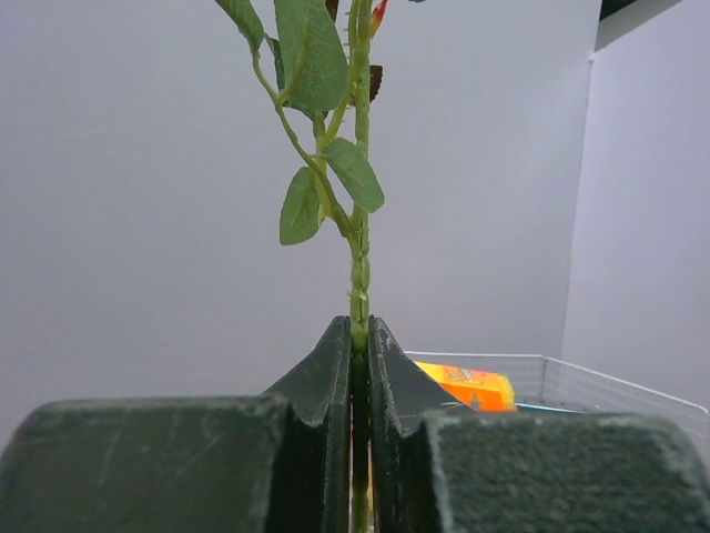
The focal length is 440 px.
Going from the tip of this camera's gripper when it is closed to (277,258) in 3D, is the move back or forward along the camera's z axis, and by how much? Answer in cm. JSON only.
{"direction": "forward", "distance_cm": 34.7}

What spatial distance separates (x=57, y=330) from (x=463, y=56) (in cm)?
57.0

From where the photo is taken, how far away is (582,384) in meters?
0.499

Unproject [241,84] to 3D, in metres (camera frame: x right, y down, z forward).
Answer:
(-0.134, -0.206, 0.474)

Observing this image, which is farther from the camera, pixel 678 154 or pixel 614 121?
pixel 614 121

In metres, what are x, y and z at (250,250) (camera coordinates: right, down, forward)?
(-0.126, -0.026, 0.485)

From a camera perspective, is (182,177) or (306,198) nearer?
(306,198)

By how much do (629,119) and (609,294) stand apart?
23.2 centimetres

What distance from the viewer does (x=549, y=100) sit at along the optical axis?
2.028 feet

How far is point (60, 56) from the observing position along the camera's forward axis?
41.6cm

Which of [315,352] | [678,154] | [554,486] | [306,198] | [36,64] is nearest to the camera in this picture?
[554,486]

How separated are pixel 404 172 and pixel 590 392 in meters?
0.336

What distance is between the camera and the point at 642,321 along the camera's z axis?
521mm

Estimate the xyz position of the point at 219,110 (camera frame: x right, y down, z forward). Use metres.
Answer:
(-0.156, -0.175, 0.468)

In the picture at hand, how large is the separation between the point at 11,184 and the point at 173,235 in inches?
5.86

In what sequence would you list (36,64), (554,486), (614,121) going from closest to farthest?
(554,486) → (36,64) → (614,121)

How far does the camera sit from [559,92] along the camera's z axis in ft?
2.046

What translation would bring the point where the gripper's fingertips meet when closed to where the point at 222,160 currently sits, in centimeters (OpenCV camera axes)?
(-15.2, -14.0, 32.2)

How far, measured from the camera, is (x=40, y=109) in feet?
1.354

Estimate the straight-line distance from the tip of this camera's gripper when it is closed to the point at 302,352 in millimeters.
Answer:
375

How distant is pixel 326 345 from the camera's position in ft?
0.374

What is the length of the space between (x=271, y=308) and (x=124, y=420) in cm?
47.2

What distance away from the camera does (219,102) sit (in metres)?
0.467

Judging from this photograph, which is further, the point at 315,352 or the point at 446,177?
the point at 446,177

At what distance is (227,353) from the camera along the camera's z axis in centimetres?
48.3

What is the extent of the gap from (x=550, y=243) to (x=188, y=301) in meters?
0.490

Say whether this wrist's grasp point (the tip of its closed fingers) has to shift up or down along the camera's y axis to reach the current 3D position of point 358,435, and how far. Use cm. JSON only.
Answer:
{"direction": "down", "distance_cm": 2.0}
